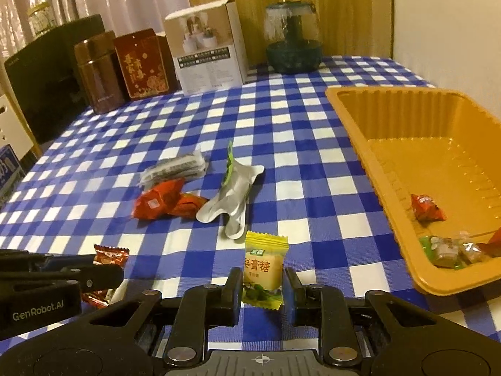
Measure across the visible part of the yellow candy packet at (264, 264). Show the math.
Physical span: about 3.9 cm
Opposite edges: (260, 307), (268, 233)
Apparent span = sqrt((268 - 260)^2 + (307 - 233)^2) = 74 px
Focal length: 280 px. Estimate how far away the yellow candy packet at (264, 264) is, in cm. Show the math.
Distance = focal length * physical span / apparent span = 280 * 3.9 / 74 = 14.8 cm
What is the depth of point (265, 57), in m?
0.627
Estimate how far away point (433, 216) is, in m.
0.219
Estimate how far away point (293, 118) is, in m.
0.401
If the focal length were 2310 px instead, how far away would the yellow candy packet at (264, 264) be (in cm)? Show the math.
Distance = focal length * physical span / apparent span = 2310 * 3.9 / 74 = 121.7 cm
